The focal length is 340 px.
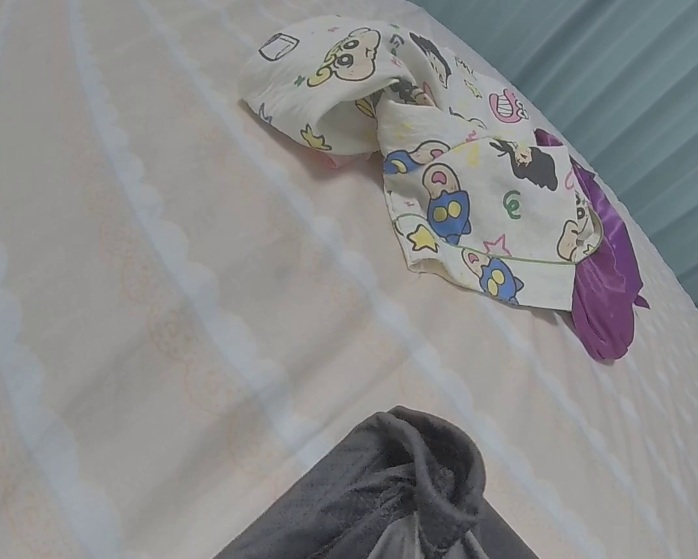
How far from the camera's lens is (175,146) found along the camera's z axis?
19.4 centimetres

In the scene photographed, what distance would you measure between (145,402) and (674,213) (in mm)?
1629

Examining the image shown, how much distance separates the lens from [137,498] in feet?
0.29

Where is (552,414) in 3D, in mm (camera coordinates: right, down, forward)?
(132, 85, 182)

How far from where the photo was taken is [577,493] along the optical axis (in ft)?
0.49

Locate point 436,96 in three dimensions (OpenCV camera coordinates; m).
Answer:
(0.056, -0.133, 0.229)

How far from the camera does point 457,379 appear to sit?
170 mm

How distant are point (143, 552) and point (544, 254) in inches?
11.69

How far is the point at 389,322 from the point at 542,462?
12.4 centimetres

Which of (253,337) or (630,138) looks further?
(630,138)

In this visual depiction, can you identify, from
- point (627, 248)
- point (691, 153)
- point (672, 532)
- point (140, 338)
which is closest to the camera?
point (140, 338)

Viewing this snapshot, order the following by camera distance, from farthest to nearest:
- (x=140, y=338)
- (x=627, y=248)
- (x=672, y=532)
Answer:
(x=627, y=248), (x=672, y=532), (x=140, y=338)

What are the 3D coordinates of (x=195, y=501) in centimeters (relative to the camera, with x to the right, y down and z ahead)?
(-5.6, 7.0, 9.6)

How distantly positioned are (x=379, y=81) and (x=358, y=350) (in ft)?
0.52

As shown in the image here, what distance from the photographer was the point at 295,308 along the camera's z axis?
0.521 ft

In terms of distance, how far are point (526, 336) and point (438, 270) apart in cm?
8.3

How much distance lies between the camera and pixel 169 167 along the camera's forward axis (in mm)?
183

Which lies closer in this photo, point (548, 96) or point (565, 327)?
point (565, 327)

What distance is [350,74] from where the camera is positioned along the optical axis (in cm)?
19.1

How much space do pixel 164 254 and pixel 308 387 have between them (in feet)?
0.29

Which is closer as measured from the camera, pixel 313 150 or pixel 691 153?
pixel 313 150

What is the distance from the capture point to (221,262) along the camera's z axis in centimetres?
15.9

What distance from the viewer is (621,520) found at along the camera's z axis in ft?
0.48
